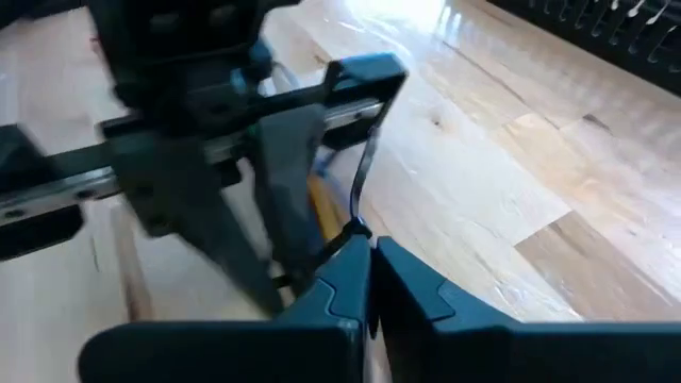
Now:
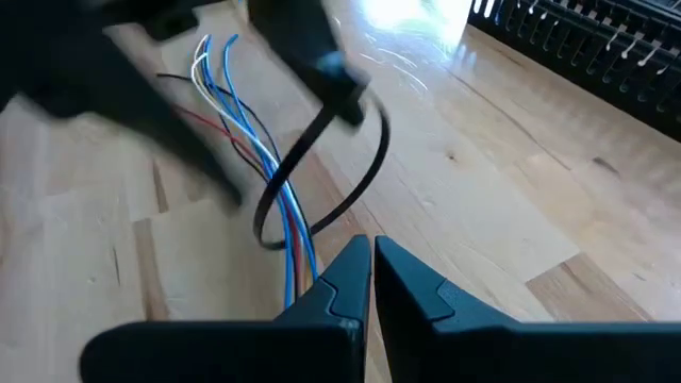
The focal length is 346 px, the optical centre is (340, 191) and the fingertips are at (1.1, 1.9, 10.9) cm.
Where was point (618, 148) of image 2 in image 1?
[610, 103]
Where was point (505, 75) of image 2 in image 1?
[492, 35]
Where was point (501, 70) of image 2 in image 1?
[488, 31]
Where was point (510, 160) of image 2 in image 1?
[497, 122]
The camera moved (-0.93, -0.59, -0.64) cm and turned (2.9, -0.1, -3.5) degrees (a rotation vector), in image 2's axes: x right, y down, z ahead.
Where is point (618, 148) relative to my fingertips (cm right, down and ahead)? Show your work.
Same point in image 1: (610, 103)
Lens distortion: small
Without the rotation = (610, 103) rotated by (-2.9, 0.1, 3.5) degrees = (612, 138)
Disparity in y = 138 - 148 = -10 px
Pixels from centre = 138 - 191 = -53 px
Depth = (focal length × move down - pixels from centre × move ahead) / disparity = (346 × (-0.59) - (-53) × (-0.64)) / (-10) = (-204.14 - 33.92) / (-10) = -238.06 / (-10) = 23.8 cm
Right of the camera ≈ 19.4 cm
Down from the camera ≈ -3.0 cm
Offset = (right, down, depth) - fingertips = (19.4, -3.0, 23.8) - (1.1, 1.9, 10.9) = (18.3, -4.9, 12.9) cm
Between the fingers? no
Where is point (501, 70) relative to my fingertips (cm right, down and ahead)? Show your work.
Same point in image 1: (488, 31)
Lens distortion: small
Without the rotation = (488, 31) rotated by (-2.9, 0.1, 3.5) degrees = (494, 61)
Disparity in y = 61 - 70 = -9 px, too small to triangulate
Depth by eye ≈ 29.9 cm
Right of the camera = (x - centre x) × depth / focal length = (501 - 340) × 29.9 / 346 = 13.9 cm
Down from the camera = (y - centre y) × depth / focal length = (70 - 191) × 29.9 / 346 = -10.5 cm
Offset = (right, down, depth) - fingertips = (13.9, -10.5, 29.9) - (1.1, 1.9, 10.9) = (12.8, -12.4, 19.0) cm
Between the fingers? no
